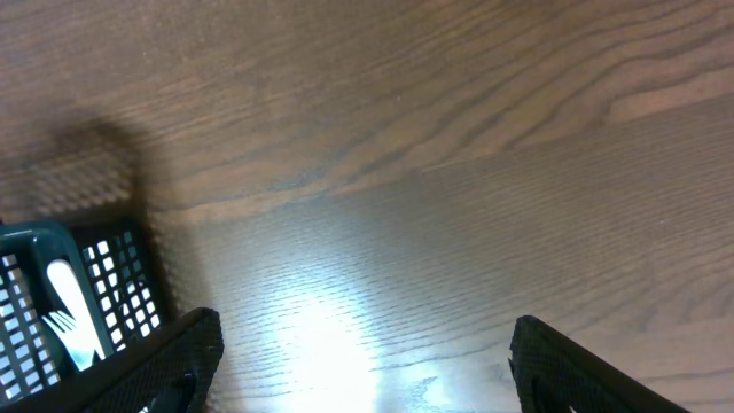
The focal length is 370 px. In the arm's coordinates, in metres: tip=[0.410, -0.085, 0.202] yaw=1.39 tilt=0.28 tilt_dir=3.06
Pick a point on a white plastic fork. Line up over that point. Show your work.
White plastic fork: at (72, 336)
Where the gripper would land: (372, 209)
Offset right in the picture ~ -0.264 m
Offset up in the picture ~ -0.115 m
Picture right, in the arm's axes = (cos(yaw), sin(yaw)) = (cos(1.39), sin(1.39)) = (0.180, 0.984)
Picture up, in the arm's axes = (-sin(yaw), cos(yaw)) = (-0.984, 0.180)
Move = offset right * picture right + offset up * picture up = -0.264 * (0.180, 0.984) + (-0.115) * (-0.984, 0.180) = (0.066, -0.280) m
Goal = tip + move = (0.410, -0.085) + (0.066, -0.280) = (0.476, -0.365) m
Distance to move = sqrt(0.066**2 + (-0.280)**2) = 0.288 m
Lined up to begin with (within 0.02 m)? 0.288 >= 0.02, so no
